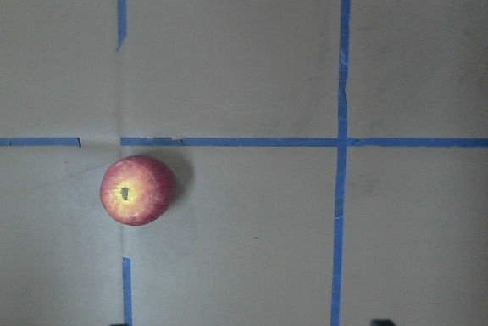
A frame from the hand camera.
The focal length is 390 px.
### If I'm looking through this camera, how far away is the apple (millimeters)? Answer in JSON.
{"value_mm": 387}

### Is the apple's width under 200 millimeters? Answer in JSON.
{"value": true}

